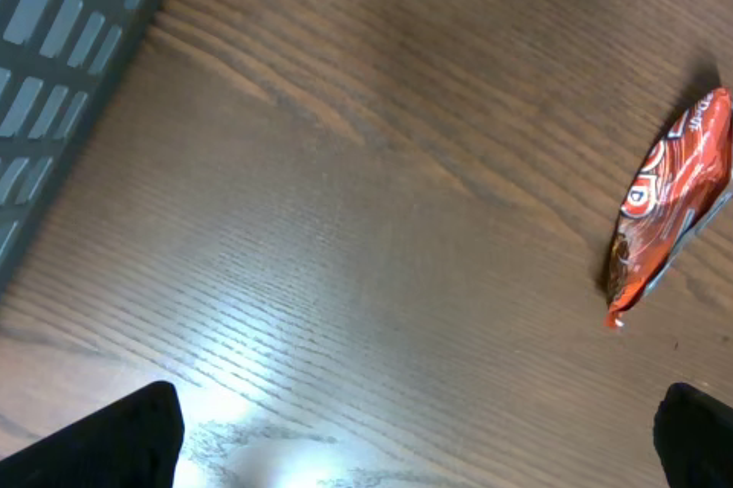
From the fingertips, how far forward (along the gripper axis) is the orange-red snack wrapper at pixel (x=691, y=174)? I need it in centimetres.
22.8 cm
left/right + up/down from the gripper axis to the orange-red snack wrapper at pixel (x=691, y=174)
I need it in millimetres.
right 173 mm, then down 30 mm
